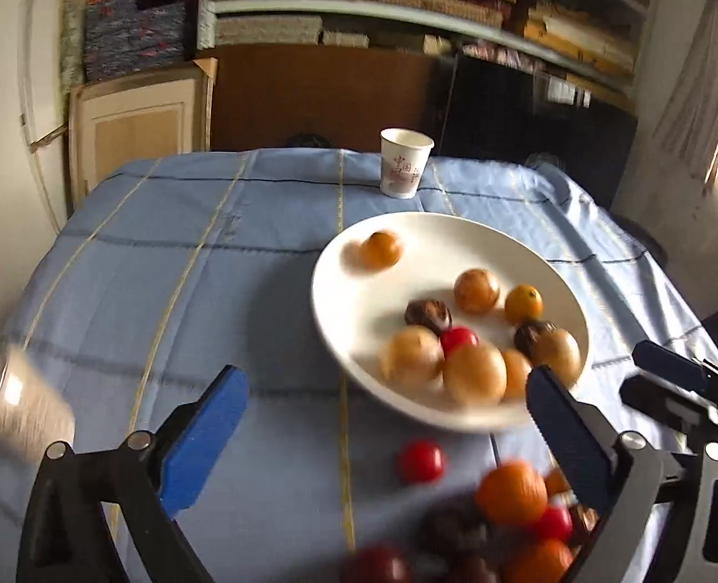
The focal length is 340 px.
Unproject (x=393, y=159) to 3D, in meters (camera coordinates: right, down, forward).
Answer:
(0.045, -0.176, 0.430)

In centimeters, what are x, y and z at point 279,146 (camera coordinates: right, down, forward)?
(-30.7, -54.1, 118.2)

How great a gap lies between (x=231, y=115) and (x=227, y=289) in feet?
3.477

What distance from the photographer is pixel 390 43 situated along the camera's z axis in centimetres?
105.5

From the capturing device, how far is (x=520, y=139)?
44.87 inches

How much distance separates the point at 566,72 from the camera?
3.408ft

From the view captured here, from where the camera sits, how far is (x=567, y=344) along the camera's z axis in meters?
0.227

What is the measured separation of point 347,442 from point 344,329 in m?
0.091

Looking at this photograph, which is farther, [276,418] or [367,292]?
[367,292]

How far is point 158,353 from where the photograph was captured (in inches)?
9.69

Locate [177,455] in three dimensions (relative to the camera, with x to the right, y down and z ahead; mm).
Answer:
(-45, 40, 68)

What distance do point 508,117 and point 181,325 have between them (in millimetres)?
1283

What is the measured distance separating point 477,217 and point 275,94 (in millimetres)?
974

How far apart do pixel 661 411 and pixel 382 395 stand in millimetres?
160

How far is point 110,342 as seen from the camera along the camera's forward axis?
0.242m

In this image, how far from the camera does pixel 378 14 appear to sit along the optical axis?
35.85 inches

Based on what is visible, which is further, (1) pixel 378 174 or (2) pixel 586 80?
(2) pixel 586 80

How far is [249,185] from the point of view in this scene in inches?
17.99

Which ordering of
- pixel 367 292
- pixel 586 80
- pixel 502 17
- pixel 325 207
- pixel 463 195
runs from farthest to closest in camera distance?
pixel 586 80
pixel 502 17
pixel 463 195
pixel 325 207
pixel 367 292

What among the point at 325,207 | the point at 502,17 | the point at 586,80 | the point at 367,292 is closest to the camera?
the point at 367,292

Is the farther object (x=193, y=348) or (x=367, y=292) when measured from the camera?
(x=367, y=292)

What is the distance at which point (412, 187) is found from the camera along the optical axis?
0.461 m

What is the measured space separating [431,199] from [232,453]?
41.7 centimetres
